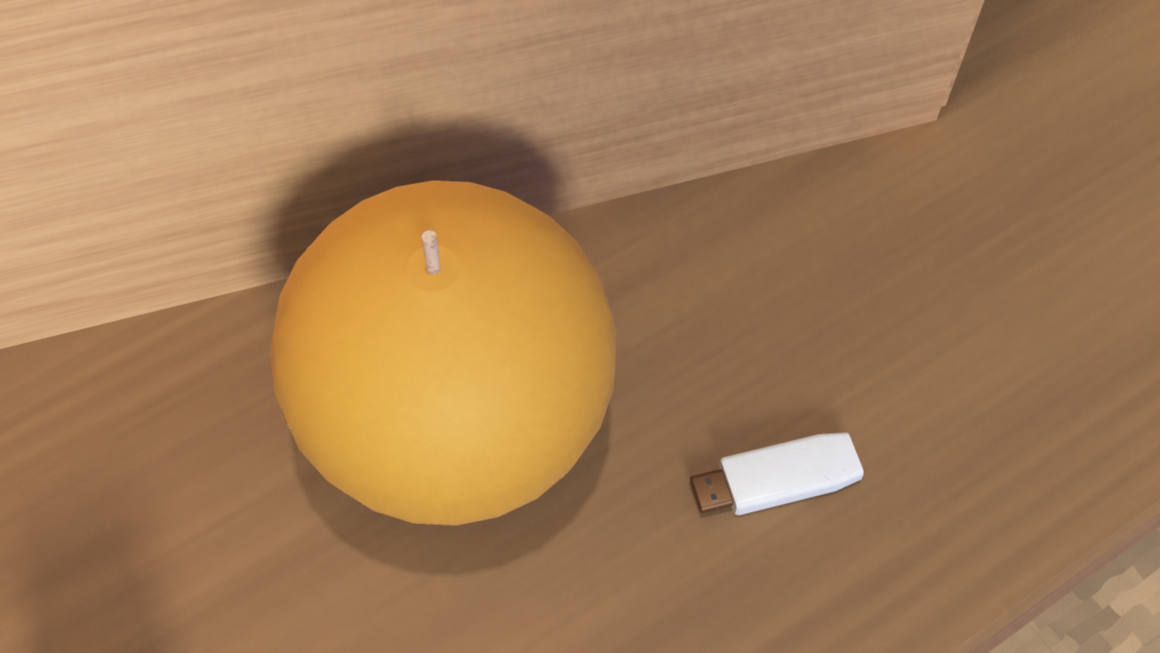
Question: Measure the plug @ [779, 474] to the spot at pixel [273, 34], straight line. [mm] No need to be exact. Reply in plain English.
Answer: I get 133 millimetres.

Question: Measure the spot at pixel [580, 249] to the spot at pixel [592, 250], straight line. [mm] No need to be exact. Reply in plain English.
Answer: I get 53 millimetres.

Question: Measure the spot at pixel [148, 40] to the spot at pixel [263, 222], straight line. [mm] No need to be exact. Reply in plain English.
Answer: I get 61 millimetres.

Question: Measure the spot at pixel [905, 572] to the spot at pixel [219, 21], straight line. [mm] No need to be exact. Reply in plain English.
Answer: I get 170 millimetres.

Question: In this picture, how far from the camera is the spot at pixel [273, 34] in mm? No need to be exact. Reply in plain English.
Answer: Roughly 258 millimetres.

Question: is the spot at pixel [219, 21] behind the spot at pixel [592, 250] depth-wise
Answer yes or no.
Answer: No.

